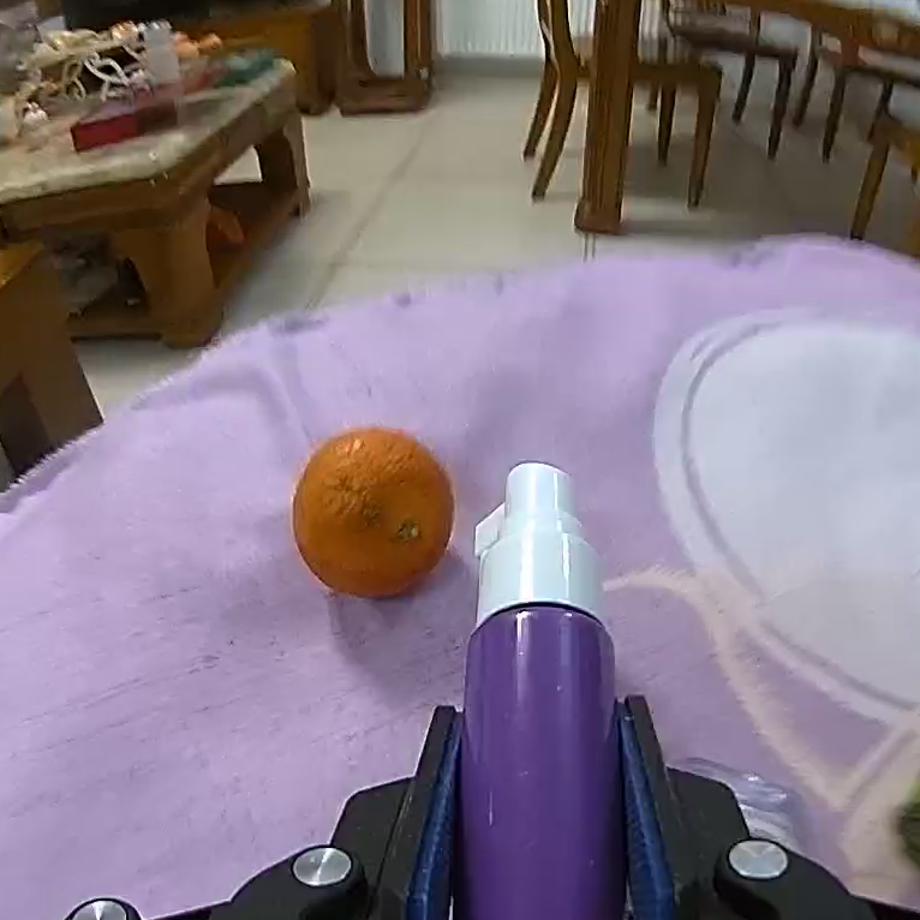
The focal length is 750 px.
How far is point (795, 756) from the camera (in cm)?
15.9
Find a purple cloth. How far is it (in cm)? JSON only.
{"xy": [102, 705], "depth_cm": 14.5}
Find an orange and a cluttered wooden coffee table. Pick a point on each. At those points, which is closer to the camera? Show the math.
Orange: pixel (375, 527), depth ~ 15.0 cm
Cluttered wooden coffee table: pixel (78, 189), depth ~ 110.1 cm
Compare the depths: 15.0 < 110.1
Answer: orange
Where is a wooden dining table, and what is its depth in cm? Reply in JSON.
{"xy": [799, 15], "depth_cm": 127.3}
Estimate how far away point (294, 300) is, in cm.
156.8
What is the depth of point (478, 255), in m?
1.726
